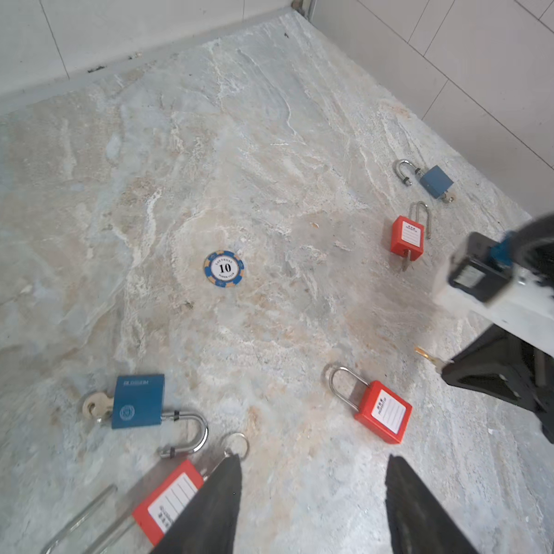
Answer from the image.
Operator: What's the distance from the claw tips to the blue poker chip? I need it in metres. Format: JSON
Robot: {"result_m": 0.258}
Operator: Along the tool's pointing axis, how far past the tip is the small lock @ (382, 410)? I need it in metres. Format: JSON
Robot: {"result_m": 0.158}
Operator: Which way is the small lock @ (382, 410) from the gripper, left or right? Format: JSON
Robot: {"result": "right"}
